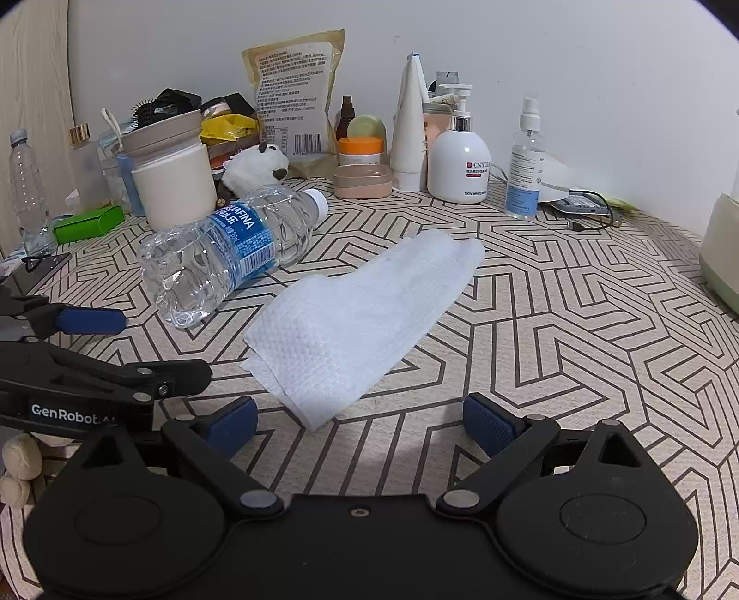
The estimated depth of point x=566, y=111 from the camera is 39.6 centimeters.
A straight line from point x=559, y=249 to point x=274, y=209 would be 26.6 centimeters long.
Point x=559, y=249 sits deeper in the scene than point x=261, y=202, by 6.0 centimeters.
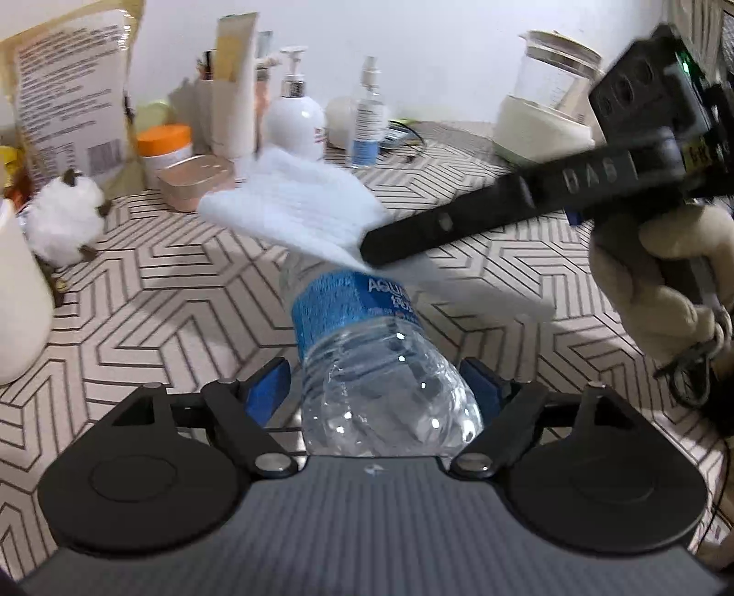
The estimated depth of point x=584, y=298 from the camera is 26.3 centimeters.
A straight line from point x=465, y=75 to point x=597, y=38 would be 79.4 centimeters long.
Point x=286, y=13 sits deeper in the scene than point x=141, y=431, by 32.1 centimeters.
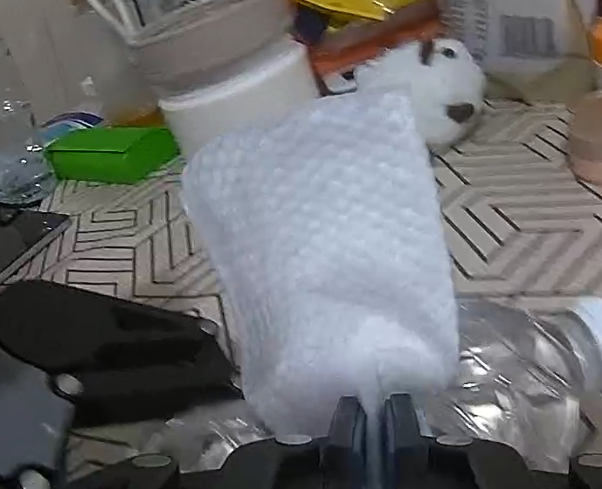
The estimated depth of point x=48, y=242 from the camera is 50.1 centimeters.
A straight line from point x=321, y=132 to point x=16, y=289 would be 13.9 centimeters long.
